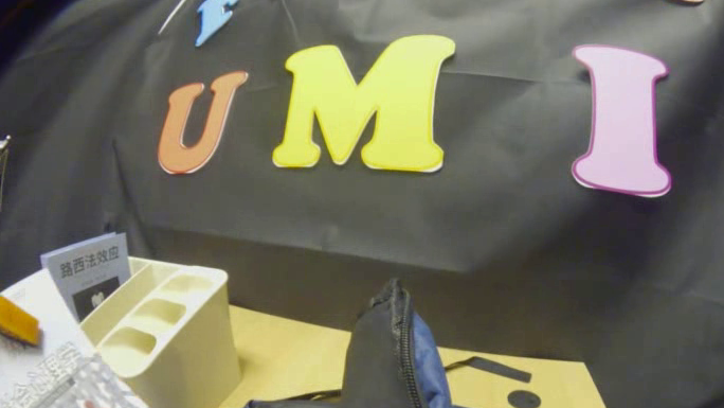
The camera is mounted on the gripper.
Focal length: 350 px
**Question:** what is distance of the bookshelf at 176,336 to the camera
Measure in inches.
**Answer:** 13.0 inches.

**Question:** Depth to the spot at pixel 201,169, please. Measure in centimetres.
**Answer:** 80.9 centimetres.

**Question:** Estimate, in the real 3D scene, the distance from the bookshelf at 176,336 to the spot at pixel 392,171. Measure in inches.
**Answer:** 17.4 inches.

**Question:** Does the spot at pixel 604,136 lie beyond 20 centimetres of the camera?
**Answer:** Yes.

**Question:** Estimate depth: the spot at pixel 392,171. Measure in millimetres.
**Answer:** 605 millimetres.

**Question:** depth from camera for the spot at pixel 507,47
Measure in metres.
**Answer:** 0.525 metres.

